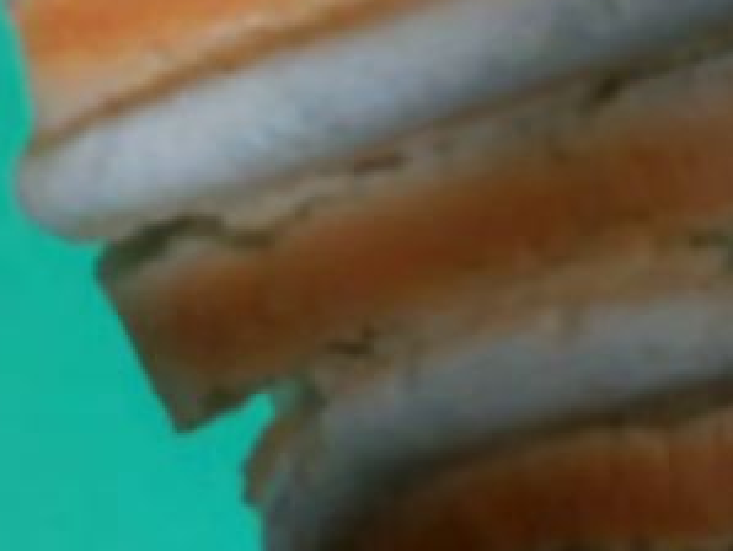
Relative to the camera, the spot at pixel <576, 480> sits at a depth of 8.2 cm.
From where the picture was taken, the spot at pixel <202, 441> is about 34.2 cm away.
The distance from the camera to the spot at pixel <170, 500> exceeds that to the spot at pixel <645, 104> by 26.6 cm.
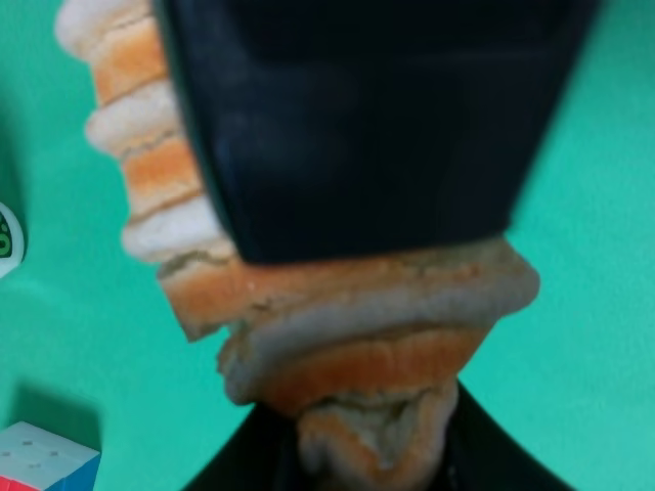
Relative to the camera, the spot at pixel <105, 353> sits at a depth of 37.0 cm.
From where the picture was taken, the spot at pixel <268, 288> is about 8.4 cm away.
